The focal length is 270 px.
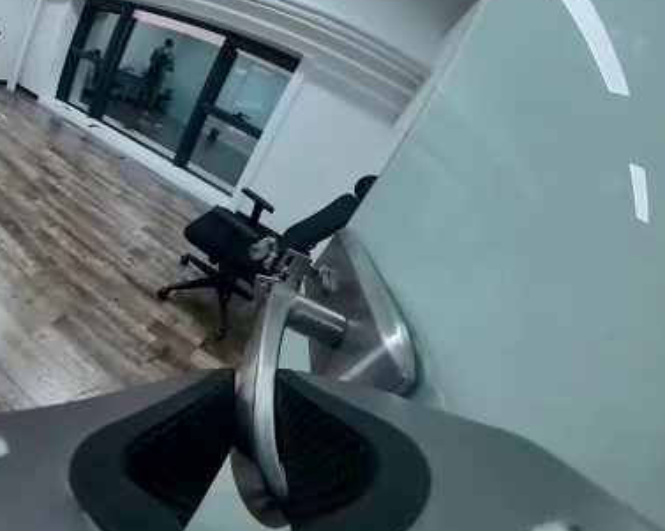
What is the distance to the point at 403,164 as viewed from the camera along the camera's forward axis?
0.607ft

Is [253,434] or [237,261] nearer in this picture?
[253,434]

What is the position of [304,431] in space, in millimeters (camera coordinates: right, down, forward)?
(-8, 60, 88)

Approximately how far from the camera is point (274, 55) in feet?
6.914

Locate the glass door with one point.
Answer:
(612, 212)

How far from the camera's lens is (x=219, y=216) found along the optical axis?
46.69 inches

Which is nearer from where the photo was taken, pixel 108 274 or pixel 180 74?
pixel 108 274

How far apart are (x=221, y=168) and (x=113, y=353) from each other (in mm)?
2336

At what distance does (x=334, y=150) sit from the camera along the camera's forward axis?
2.322m

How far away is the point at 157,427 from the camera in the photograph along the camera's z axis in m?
0.058

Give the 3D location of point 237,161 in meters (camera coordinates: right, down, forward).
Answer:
(-1.004, -1.144, 2.629)

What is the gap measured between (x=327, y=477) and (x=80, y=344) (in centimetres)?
130.3

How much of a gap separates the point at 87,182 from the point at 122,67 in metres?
1.967

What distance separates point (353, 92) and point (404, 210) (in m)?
2.475

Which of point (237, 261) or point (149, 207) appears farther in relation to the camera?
point (149, 207)

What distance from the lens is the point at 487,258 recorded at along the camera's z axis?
10.3 cm

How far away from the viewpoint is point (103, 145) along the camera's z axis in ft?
6.922

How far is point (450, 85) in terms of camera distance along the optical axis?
0.534ft
